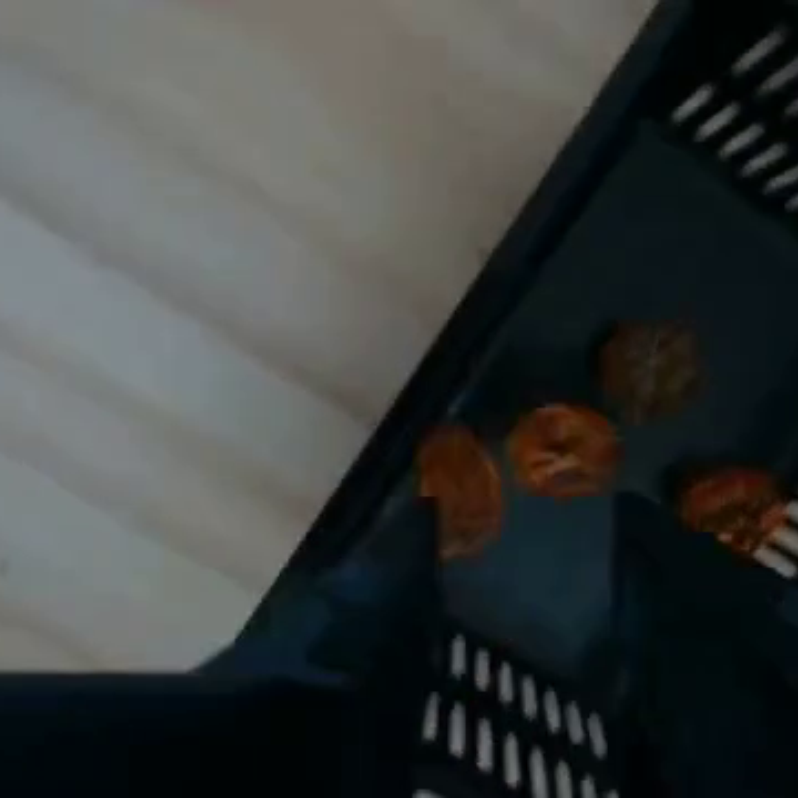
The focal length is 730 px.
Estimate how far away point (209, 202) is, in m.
0.168
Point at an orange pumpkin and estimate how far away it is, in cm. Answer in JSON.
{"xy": [564, 444], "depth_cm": 17.5}
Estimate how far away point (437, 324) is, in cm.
17.7
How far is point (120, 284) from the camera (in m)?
0.169
